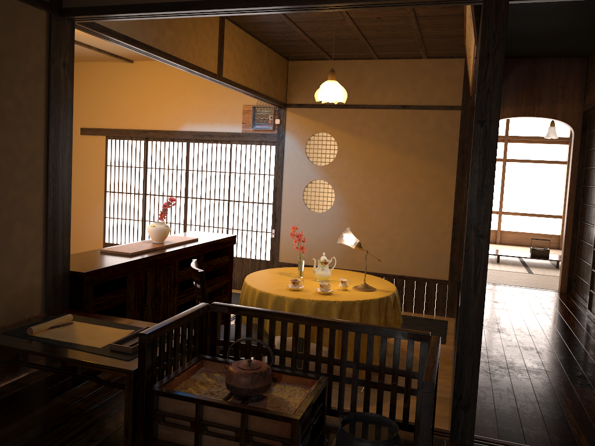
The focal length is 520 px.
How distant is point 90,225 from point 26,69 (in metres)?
5.27

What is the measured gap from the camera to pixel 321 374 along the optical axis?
252 centimetres

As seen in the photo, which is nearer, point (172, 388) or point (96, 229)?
point (172, 388)

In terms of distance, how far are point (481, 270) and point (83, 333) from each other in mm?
1939

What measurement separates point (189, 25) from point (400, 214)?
3.33 meters

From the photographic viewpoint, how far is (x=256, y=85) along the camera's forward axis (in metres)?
5.65

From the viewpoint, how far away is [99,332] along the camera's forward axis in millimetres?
2600

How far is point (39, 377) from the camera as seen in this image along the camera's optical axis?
283 centimetres

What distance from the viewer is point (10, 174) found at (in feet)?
8.76

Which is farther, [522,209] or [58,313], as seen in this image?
[522,209]

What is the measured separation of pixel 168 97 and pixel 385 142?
10.1 ft

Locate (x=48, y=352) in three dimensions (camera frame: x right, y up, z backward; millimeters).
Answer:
(-1117, -647, -2310)

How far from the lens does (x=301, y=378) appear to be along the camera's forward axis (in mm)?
2282

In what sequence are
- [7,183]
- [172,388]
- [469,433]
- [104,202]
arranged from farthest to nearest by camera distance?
[104,202], [7,183], [469,433], [172,388]

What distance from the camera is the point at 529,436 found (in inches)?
96.6

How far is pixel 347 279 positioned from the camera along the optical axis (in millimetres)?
4650

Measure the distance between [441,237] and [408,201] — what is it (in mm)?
570

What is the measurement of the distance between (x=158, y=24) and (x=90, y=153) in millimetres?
4285

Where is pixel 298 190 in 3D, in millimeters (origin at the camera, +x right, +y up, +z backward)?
(11, 223, -6617)

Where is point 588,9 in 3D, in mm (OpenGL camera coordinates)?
(2281, 1558, -4041)

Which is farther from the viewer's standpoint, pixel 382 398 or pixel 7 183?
pixel 7 183

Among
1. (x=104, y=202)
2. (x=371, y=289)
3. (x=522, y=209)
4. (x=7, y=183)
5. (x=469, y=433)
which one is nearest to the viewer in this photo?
(x=469, y=433)

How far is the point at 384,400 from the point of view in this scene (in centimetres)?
378
